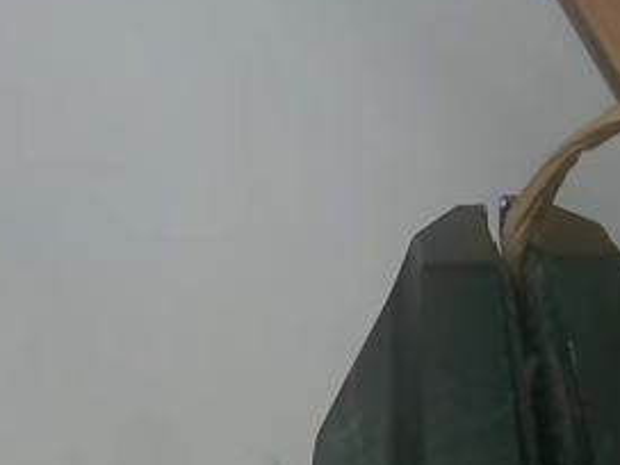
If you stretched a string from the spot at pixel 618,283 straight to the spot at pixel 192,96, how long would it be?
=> about 86 centimeters
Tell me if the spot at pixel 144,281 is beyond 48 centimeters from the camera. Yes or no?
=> yes
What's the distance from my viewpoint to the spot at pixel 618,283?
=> about 7 centimeters
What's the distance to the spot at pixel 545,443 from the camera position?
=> about 6 centimeters
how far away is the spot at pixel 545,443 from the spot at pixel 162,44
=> about 89 centimeters
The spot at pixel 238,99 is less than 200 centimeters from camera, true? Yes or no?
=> yes
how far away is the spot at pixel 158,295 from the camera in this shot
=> about 83 centimeters
